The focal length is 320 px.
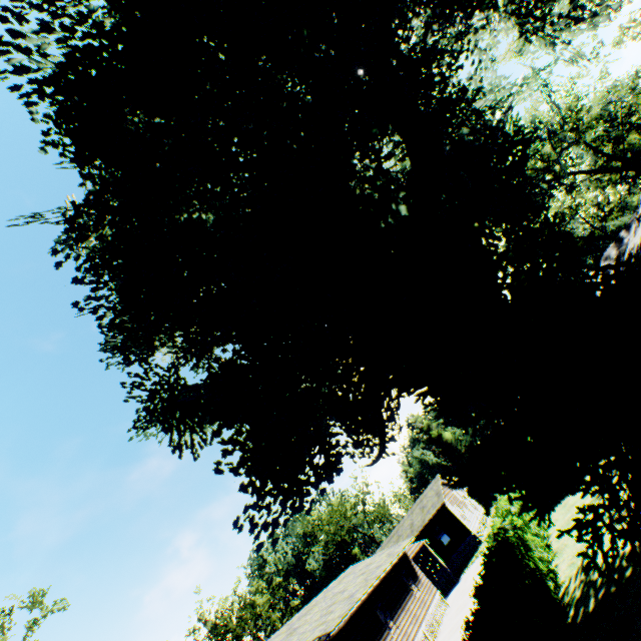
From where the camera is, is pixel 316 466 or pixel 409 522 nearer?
pixel 316 466

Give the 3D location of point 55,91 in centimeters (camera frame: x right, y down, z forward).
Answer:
(-827, -714, 1000)

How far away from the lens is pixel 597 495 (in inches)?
561

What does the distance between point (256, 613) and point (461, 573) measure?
126ft

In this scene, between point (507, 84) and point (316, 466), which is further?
point (507, 84)

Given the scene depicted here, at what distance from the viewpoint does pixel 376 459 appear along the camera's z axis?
13508 millimetres

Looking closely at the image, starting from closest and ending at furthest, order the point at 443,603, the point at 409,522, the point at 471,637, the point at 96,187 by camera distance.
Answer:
the point at 471,637 < the point at 96,187 < the point at 443,603 < the point at 409,522

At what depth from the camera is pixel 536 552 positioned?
40.2 ft

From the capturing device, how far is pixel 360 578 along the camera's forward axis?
867 inches

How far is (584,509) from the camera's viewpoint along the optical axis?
779 cm

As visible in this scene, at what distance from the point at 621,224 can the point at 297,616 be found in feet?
304

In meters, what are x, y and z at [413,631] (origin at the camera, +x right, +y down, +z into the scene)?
(5.66, 19.00, 19.58)

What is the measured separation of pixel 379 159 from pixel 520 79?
1253 cm

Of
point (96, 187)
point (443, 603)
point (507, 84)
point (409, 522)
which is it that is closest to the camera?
point (96, 187)

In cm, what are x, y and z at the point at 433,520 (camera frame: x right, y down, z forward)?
(1165, 2065, 3312)

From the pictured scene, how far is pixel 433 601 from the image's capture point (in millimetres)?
22922

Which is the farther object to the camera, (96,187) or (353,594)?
(353,594)

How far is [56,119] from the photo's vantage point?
11258 mm

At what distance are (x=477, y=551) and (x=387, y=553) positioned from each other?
1030 centimetres

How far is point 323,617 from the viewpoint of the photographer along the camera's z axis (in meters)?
17.7

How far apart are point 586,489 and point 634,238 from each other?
39.0 ft

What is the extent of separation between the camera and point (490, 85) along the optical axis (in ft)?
56.8

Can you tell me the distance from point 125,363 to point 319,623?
62.5 feet
